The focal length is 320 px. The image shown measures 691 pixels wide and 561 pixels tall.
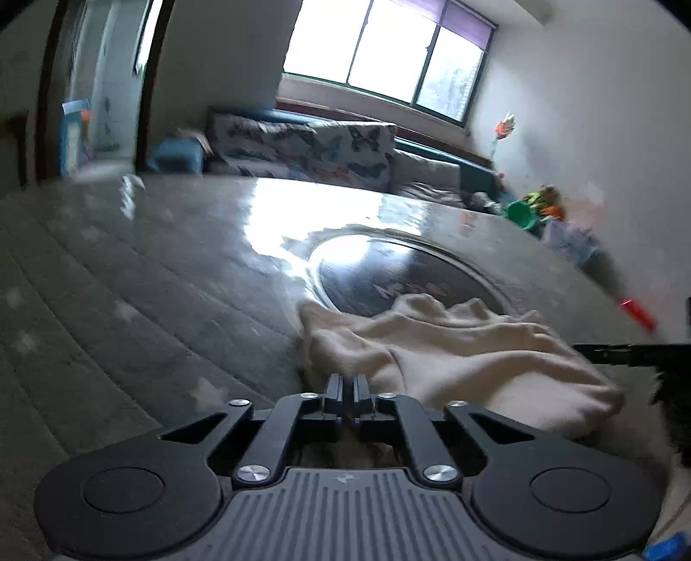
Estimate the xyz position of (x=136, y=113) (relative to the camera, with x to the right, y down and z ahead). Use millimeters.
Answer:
(-2482, -2271, 2682)

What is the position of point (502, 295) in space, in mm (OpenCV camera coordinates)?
(208, -12, 389)

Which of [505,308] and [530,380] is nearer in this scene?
[530,380]

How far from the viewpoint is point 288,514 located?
0.157 feet

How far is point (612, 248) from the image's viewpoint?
1587mm

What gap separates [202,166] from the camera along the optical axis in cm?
137.4

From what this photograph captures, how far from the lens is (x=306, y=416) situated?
10.4 centimetres

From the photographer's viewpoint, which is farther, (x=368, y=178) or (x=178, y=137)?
(x=368, y=178)

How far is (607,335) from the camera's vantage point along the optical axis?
402 mm

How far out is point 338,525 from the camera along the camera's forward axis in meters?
0.046

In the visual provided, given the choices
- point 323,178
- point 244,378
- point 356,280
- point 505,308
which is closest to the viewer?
point 244,378

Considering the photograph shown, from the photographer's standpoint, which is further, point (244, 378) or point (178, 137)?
point (178, 137)

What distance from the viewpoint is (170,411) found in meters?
0.148

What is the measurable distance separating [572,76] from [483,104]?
1064mm

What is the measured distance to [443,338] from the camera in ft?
0.788

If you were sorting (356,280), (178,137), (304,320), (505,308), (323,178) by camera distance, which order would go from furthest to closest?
1. (323,178)
2. (178,137)
3. (505,308)
4. (356,280)
5. (304,320)

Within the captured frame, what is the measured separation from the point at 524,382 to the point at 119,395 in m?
0.266

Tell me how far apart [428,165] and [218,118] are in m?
1.385

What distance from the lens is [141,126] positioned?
4.600 ft

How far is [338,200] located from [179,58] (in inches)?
67.29

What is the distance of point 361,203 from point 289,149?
1.324 metres

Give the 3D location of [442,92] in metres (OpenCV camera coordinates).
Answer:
(0.948, -2.070, 2.524)

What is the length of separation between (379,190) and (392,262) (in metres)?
1.708
